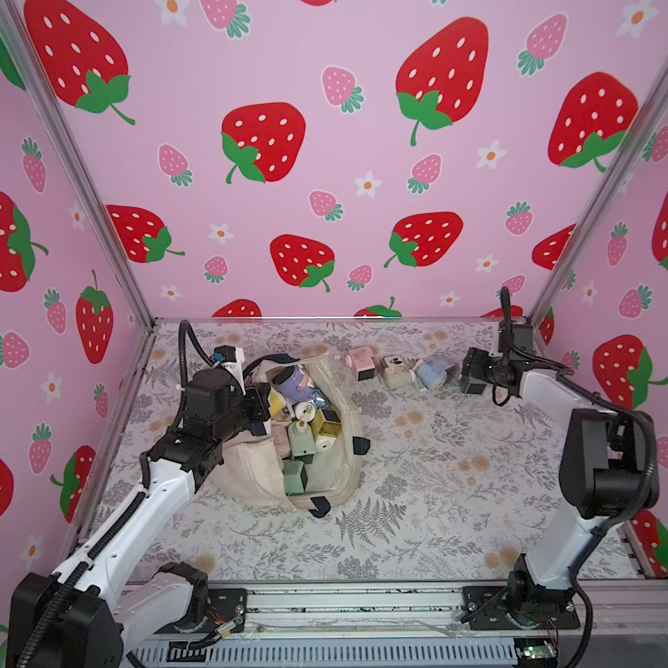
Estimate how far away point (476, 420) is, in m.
1.021
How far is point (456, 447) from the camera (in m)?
0.975
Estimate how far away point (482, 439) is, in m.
0.986
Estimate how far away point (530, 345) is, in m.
0.776
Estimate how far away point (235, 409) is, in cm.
68.5
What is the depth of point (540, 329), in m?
1.268
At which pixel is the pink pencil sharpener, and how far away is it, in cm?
(362, 357), 107.6 cm
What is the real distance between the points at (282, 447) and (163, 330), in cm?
58.7
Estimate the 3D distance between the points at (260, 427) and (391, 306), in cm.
63.5
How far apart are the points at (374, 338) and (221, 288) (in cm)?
47.1
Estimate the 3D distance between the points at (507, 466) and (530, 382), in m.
0.328
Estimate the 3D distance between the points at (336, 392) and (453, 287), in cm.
56.7
